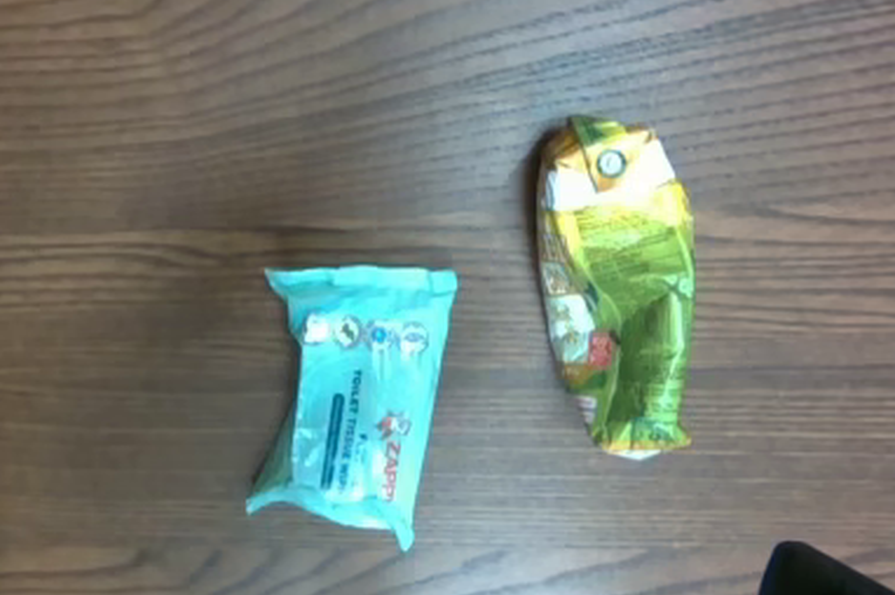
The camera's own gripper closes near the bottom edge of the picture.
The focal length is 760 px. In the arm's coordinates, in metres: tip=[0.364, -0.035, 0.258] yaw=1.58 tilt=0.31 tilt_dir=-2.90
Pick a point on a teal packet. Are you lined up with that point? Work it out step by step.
Teal packet: at (369, 312)
Where the gripper would land: (379, 305)
Gap right in the image ≈ -0.005 m
Gap up in the image ≈ -0.003 m
Image right, in the arm's axes = (cos(yaw), sin(yaw)) = (cos(1.58), sin(1.58)) = (-0.009, 1.000)
Image up, in the arm's axes = (-sin(yaw), cos(yaw)) = (-1.000, -0.009)
Move = gap right × image right + gap up × image up = -0.005 × (-0.009, 1.000) + (-0.003) × (-1.000, -0.009) = (0.003, -0.005) m
New position = tip + move = (0.364, -0.035) + (0.003, -0.005) = (0.367, -0.040) m
Length of the move = √(0.003² + (-0.005)²) = 0.006 m
Lined up (within 0.02 m)? 0.006 < 0.02, so yes
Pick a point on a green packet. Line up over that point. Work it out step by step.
Green packet: at (612, 200)
Where the gripper would land: (379, 305)
Gap right in the image ≈ 0.088 m
Gap up in the image ≈ 0.047 m
Image right, in the arm's axes = (cos(yaw), sin(yaw)) = (cos(1.58), sin(1.58)) = (-0.009, 1.000)
Image up, in the arm's axes = (-sin(yaw), cos(yaw)) = (-1.000, -0.009)
Move = gap right × image right + gap up × image up = 0.088 × (-0.009, 1.000) + 0.047 × (-1.000, -0.009) = (-0.048, 0.088) m
New position = tip + move = (0.364, -0.035) + (-0.048, 0.088) = (0.316, 0.053) m
Length of the move = √((-0.048)² + 0.088²) = 0.100 m
Already lined up (within 0.02 m)? 0.100 ≥ 0.02, so no
